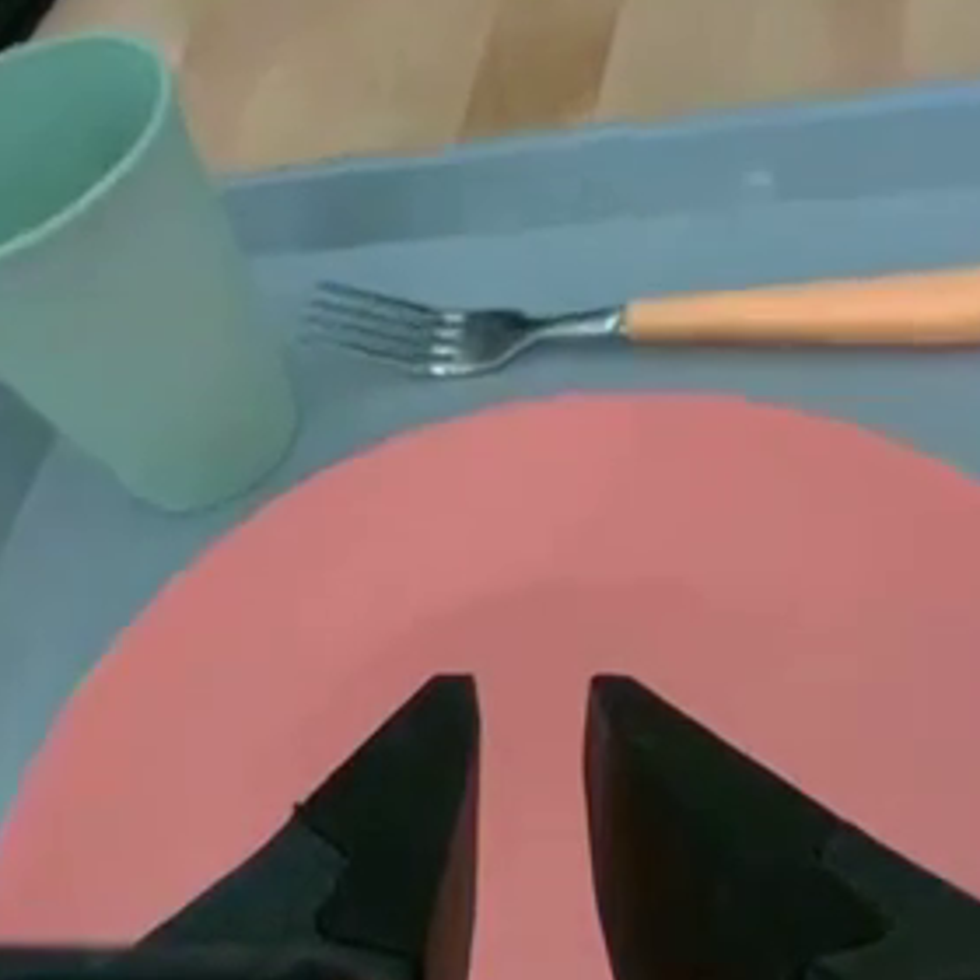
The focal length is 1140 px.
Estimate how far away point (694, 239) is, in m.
0.327
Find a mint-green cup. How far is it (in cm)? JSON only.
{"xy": [78, 250], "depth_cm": 24.1}
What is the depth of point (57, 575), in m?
0.321
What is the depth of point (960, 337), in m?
0.274
